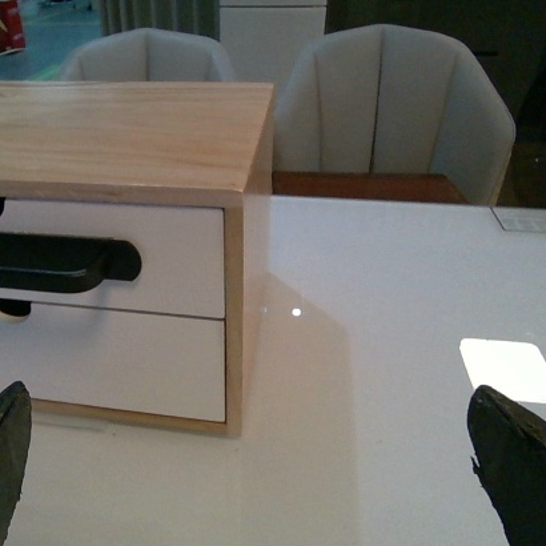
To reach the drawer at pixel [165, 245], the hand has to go left.
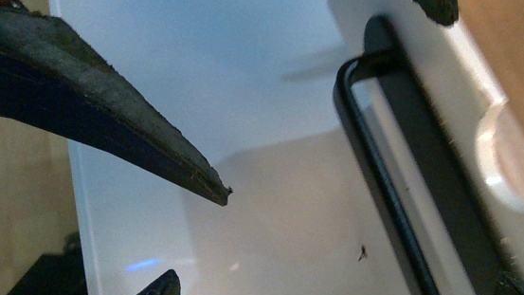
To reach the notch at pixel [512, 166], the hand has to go right.
